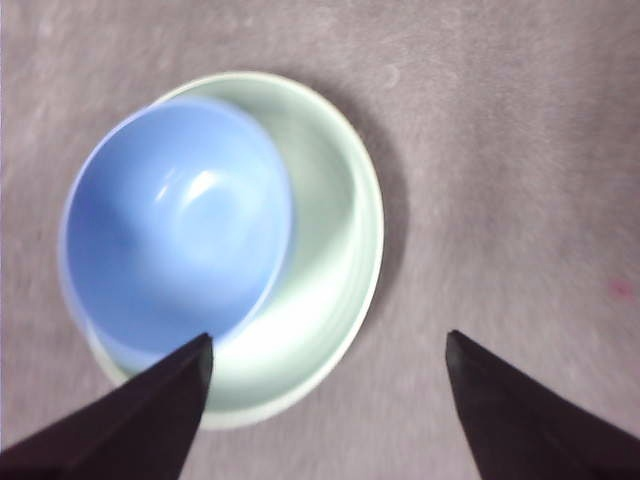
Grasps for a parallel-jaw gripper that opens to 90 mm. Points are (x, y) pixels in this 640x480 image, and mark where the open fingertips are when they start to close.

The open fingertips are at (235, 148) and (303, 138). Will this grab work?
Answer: No

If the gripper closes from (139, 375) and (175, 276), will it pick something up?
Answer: Yes

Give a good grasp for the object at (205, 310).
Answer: [[245, 270], [312, 268]]

